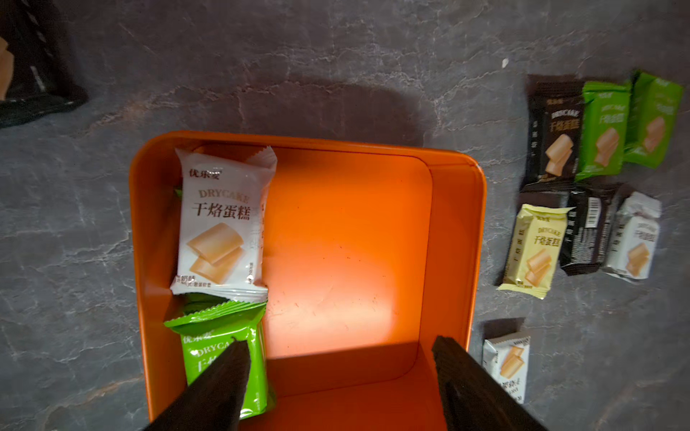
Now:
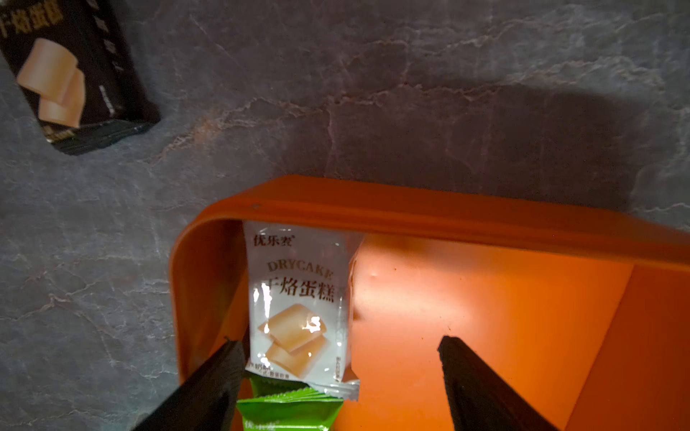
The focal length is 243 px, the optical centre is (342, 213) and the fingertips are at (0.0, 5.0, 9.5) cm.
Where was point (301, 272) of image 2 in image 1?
[225, 199]
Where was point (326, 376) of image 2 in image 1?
[242, 282]
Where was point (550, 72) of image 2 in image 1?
[370, 78]
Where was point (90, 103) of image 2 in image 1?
[17, 80]
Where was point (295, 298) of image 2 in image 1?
[220, 219]
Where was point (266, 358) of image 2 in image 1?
[191, 271]
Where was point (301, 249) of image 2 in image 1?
[226, 182]
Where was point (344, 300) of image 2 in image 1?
[257, 218]
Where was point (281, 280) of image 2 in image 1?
[209, 205]
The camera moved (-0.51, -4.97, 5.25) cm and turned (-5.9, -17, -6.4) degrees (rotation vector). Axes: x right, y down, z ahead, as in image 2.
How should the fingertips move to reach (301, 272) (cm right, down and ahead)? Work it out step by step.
Match in image 1: (225, 199)
Lens distortion: small
With the camera's turn undone = (225, 199) rotated by (5.9, 17, 6.4) degrees = (307, 168)
Disparity in y = 168 - 272 = -104 px
Pixels from centre = 168 - 213 = -45 px
Depth = (focal length * move down - pixels from centre * move ahead) / disparity = (243 * (-4.97) - (-45) * 5.25) / (-104) = (-1207.71 - (-236.25)) / (-104) = -971.46 / (-104) = 9.3 cm
Right of the camera ≈ -1.6 cm
Down from the camera ≈ 2.1 cm
Offset = (right, down, depth) - fingertips = (-1.6, 2.1, 9.3) - (0.0, 5.0, 9.5) = (-1.6, -2.9, -0.2) cm
Would closing now pinch that exact spot? no
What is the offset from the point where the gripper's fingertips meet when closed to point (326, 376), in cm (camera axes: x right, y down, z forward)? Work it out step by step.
Match in image 1: (242, 282)
Lens distortion: small
With the camera's turn undone = (242, 282) rotated by (5.9, 17, 6.4) degrees = (315, 245)
Disparity in y = 245 - 376 = -131 px
Pixels from centre = 245 - 213 = 32 px
Depth = (focal length * move down - pixels from centre * move ahead) / disparity = (243 * (-4.97) - 32 * 5.25) / (-131) = (-1207.71 - 168) / (-131) = -1375.71 / (-131) = 10.5 cm
Right of the camera ≈ -0.7 cm
Down from the camera ≈ 6.6 cm
Offset = (right, down, depth) - fingertips = (-0.7, 6.6, 10.5) - (0.0, 5.0, 9.5) = (-0.7, 1.6, 1.0) cm
Would closing now pinch that exact spot? no
